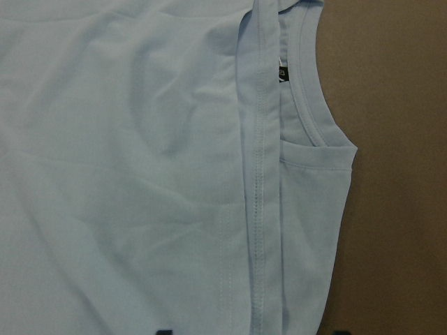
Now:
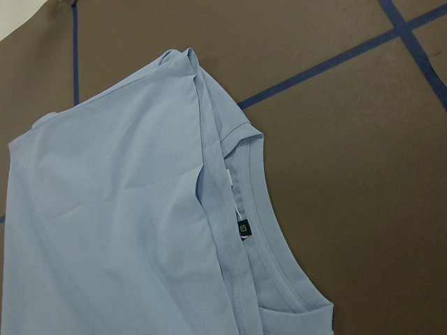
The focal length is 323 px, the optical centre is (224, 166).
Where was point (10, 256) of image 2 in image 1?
out of view
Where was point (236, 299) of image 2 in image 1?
[257, 128]
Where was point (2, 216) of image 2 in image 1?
out of view
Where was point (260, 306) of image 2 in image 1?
[281, 138]
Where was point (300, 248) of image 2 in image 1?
[335, 101]
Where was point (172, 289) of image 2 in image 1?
[187, 108]
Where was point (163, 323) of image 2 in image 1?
[168, 135]
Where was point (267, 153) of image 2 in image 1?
[323, 20]
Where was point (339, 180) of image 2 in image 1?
[387, 56]
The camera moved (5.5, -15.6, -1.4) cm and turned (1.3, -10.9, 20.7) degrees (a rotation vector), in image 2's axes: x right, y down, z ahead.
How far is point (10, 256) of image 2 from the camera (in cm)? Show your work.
In image 1: out of view, so can't triangulate
Depth by eye ≈ 41.8 cm
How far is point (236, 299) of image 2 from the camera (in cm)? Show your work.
In image 1: (257, 128)
Lens distortion: small
Corrected for the turn = (257, 128) rotated by (-1.3, 10.9, -20.7) degrees = (304, 113)
Disparity in y = 113 - 299 = -186 px
Pixels from centre = 113 - 166 = -53 px
Depth = (focal length * move down - pixels from centre * move ahead) / disparity = (323 * (-15.6) - (-53) * (-1.4)) / (-186) = (-5038.8 - 74.2) / (-186) = -5113 / (-186) = 27.5 cm
